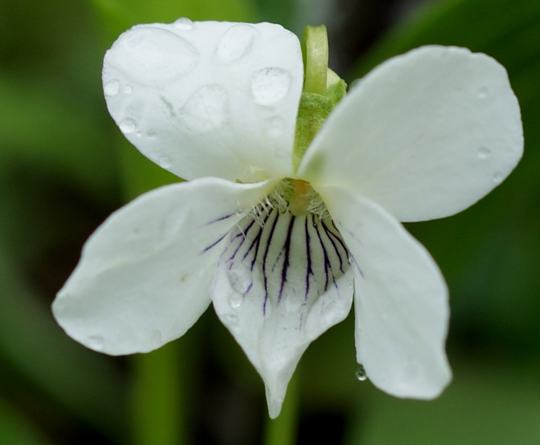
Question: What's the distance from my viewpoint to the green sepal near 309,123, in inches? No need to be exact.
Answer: 2 in

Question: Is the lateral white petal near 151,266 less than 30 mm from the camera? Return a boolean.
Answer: false

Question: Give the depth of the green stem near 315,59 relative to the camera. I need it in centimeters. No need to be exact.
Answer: 5 cm

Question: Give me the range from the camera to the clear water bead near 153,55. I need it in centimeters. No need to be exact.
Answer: 5 cm

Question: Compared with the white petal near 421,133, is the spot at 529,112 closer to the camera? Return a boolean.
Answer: false

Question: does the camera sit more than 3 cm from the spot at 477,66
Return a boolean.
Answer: true

